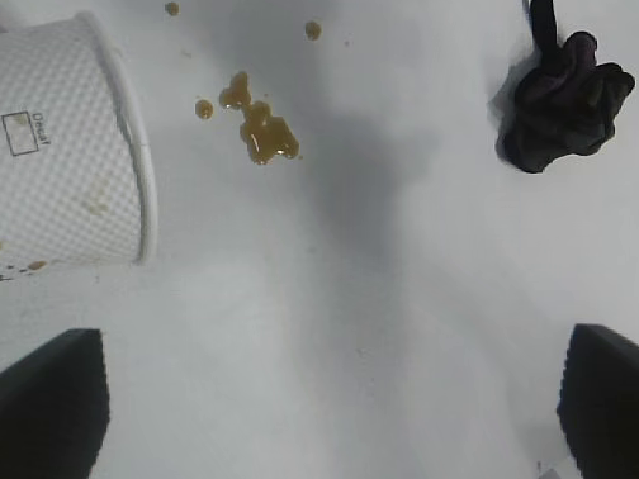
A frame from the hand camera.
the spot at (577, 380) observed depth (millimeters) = 117
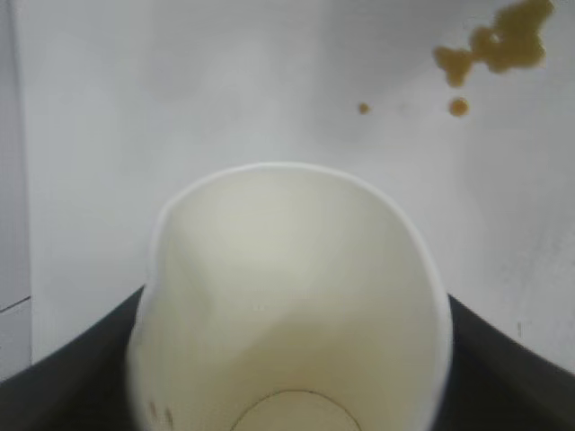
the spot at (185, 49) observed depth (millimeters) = 256
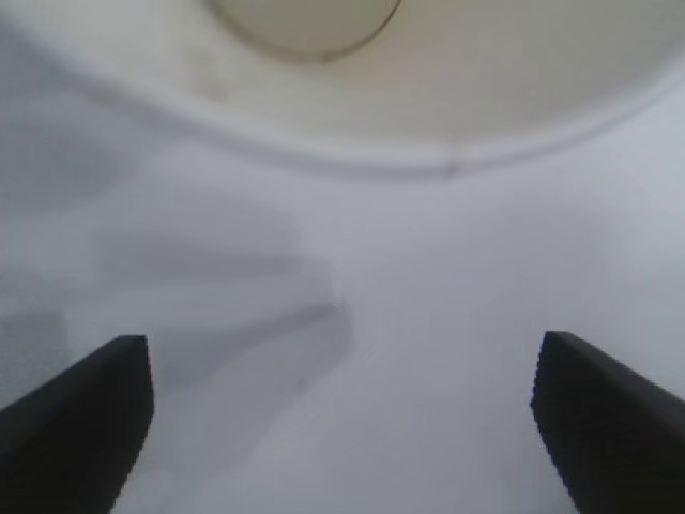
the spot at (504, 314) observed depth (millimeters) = 214
